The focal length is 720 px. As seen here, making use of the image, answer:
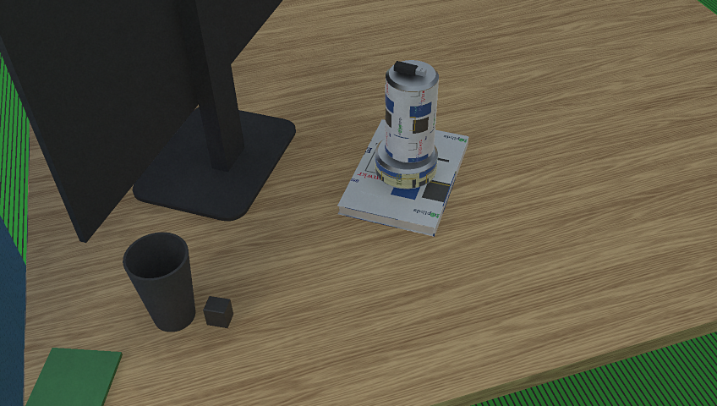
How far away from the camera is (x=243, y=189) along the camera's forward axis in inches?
38.85

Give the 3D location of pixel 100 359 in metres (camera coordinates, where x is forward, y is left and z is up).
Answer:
(0.801, 0.286, -0.173)

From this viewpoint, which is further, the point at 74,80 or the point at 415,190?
the point at 415,190

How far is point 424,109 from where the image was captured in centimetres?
89.4

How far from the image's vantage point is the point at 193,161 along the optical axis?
3.384ft

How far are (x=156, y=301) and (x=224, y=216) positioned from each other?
19.6 centimetres

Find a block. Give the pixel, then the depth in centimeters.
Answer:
(218, 311), 81.5 centimeters

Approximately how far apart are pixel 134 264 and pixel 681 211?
0.695 metres

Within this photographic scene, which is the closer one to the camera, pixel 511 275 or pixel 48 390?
pixel 48 390

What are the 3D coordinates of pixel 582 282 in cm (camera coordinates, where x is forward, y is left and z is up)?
(87.3, -27.1, -9.6)

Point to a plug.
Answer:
(409, 68)

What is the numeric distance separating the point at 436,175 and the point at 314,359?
1.062ft

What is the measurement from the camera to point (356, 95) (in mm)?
1156

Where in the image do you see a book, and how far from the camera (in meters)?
[404,202], 0.954 meters

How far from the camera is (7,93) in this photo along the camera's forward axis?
97.45 inches

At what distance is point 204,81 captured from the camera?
0.911 metres

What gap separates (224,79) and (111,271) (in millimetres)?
282

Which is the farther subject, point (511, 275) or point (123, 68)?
point (511, 275)

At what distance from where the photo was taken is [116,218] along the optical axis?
0.965 meters

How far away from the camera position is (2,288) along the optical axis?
1533mm

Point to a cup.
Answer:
(168, 289)
